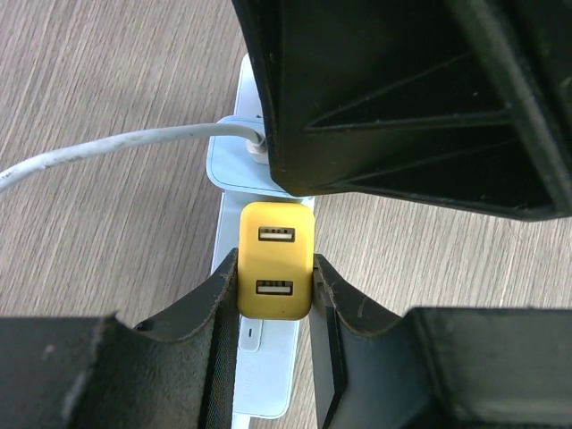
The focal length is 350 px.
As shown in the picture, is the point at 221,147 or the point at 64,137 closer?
the point at 221,147

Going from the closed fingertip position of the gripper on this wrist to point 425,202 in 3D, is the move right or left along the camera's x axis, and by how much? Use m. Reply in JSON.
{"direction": "right", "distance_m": 0.033}

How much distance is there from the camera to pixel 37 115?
0.619 feet

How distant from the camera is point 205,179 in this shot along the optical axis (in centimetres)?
19.3

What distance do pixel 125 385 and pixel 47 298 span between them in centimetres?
17.8

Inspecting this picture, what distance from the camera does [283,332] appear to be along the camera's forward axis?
16.0cm

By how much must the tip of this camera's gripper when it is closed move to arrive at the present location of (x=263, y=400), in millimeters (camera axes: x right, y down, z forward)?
(-7, 64, 7)

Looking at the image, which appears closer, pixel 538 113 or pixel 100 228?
pixel 538 113

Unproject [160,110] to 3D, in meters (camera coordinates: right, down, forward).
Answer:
(-0.070, -0.059, 0.194)

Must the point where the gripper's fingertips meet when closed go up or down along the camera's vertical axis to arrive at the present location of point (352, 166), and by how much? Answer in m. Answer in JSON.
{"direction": "up", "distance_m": 0.031}

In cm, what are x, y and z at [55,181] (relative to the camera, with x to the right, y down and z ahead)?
(-12.4, -1.9, 18.6)

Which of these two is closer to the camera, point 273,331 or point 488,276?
point 273,331

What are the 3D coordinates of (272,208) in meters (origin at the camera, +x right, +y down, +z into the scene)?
(-0.005, -0.003, 0.118)

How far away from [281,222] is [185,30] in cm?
14.7

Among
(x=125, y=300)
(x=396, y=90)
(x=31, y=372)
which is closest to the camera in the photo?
(x=31, y=372)

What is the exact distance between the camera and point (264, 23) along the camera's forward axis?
55 mm

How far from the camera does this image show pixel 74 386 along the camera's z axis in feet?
0.10

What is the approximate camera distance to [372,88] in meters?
0.06

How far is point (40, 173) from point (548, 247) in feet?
0.95

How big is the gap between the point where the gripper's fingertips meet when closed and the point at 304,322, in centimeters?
5.8

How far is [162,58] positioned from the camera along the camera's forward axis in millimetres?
197

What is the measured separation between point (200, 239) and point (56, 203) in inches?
3.11

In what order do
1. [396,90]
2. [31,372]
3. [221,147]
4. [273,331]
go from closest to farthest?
1. [31,372]
2. [396,90]
3. [221,147]
4. [273,331]

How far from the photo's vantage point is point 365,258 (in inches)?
7.70

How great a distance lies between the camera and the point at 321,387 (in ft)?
0.33

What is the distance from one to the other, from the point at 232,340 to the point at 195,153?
12.0 centimetres
